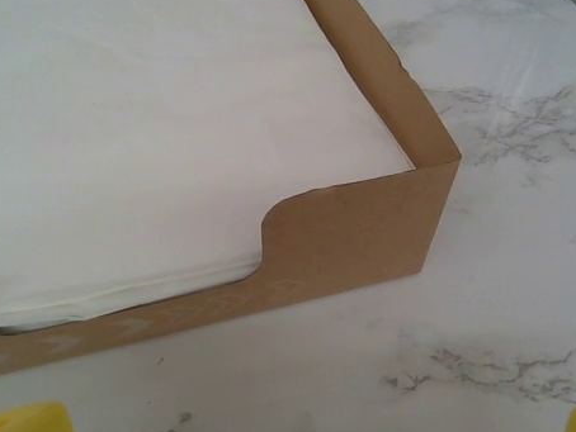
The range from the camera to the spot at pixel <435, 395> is 16 cm.
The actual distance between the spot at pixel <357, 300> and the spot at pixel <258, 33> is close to 12 cm.
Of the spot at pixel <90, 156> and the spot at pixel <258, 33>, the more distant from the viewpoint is the spot at pixel <258, 33>.
